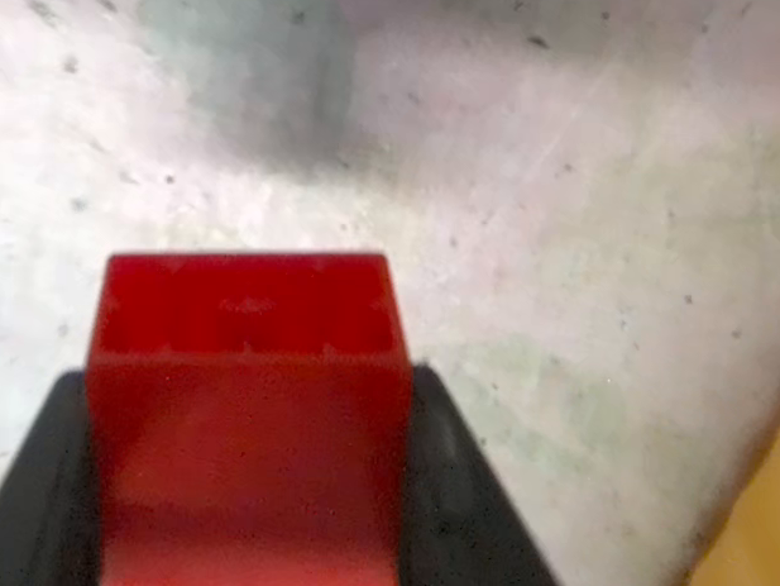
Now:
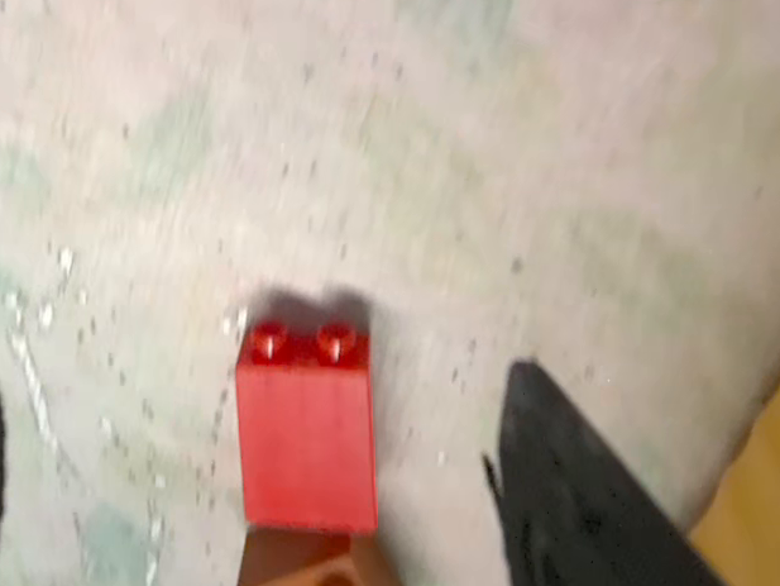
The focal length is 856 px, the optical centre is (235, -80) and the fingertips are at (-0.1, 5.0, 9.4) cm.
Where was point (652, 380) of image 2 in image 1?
[562, 531]
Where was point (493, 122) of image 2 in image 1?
[338, 244]
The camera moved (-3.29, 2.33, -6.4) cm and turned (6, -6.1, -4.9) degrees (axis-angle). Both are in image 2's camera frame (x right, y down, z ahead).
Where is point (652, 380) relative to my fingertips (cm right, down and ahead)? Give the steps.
Match in image 1: (562, 531)
Lens distortion: small
With the camera's turn undone = (562, 531) rotated by (-6, 6.1, 4.9) degrees = (641, 747)
Disparity in y = 747 - 380 = 367 px
Pixels from centre = 747 - (-80) = 827 px
Depth = (focal length * move down - pixels from centre * move ahead) / disparity = (856 * 2.33 - 827 * (-6.4)) / 367 = (1994.48 - (-5292.8)) / 367 = 7287.28 / 367 = 19.9 cm
Right of the camera ~ 9.6 cm
Down from the camera ~ 9.9 cm
Offset = (right, down, depth) - fingertips = (9.6, 9.9, 19.9) - (-0.1, 5.0, 9.4) = (9.7, 4.9, 10.5) cm
Would closing now pinch that exact spot? no
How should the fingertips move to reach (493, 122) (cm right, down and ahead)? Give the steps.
Match in image 1: (338, 244)
Lens distortion: small
With the camera's turn undone = (338, 244) rotated by (-6, 6.1, 4.9) degrees = (405, 370)
Disparity in y = 370 - 122 = 248 px
Pixels from centre = 370 - (-80) = 450 px
Depth = (focal length * move down - pixels from centre * move ahead) / disparity = (856 * 2.33 - 450 * (-6.4)) / 248 = (1994.48 - (-2880)) / 248 = 4874.48 / 248 = 19.7 cm
Right of the camera ~ 5.9 cm
Down from the camera ~ 4.3 cm
Offset = (right, down, depth) - fingertips = (5.9, 4.3, 19.7) - (-0.1, 5.0, 9.4) = (6.0, -0.7, 10.3) cm
Would closing now pinch that exact spot? no
